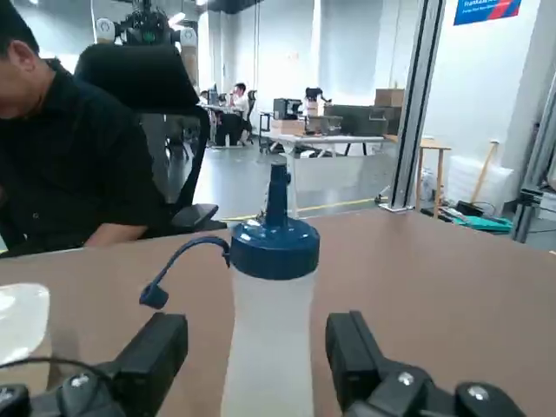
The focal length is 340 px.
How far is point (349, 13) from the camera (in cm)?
474.8
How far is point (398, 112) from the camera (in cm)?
274.0
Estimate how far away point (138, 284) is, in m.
0.425
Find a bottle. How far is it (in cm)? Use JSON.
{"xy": [274, 248], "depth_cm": 17.8}
